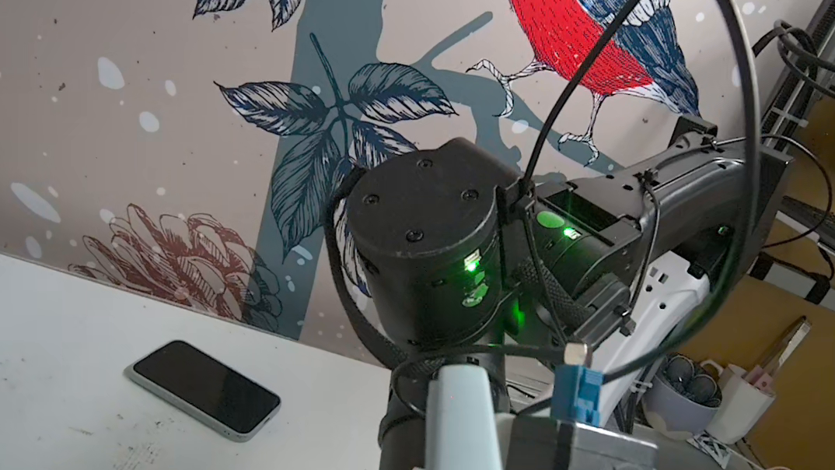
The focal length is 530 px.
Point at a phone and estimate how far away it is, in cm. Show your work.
Pixel: (198, 384)
Endpoints: (148, 355), (264, 423)
Size in pixels = sqrt((264 - 148)^2 + (423 - 355)^2) = 134 px
Actual size: about 14.9 cm
Depth = focal length * actual size / size in pixels = 530 * 14.9 / 134 = 58.9 cm
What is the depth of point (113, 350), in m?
0.579
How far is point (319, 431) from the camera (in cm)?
59.1
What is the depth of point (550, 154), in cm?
68.1
